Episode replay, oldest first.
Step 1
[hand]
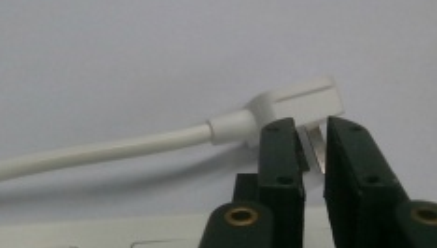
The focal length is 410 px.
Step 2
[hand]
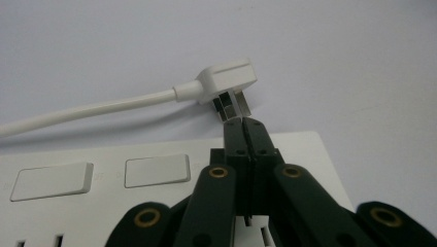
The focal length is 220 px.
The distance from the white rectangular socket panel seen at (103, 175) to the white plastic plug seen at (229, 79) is 8.4 centimetres.
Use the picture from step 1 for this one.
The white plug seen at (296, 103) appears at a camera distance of 14.8 centimetres.
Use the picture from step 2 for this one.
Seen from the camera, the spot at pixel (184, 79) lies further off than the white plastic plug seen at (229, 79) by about 4.0 centimetres.
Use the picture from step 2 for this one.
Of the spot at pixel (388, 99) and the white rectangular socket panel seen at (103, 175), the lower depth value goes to the white rectangular socket panel seen at (103, 175).
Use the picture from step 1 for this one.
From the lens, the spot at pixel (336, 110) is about 15.3 centimetres away.
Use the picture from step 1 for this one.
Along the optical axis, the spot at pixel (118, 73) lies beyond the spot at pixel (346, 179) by 12.1 centimetres.
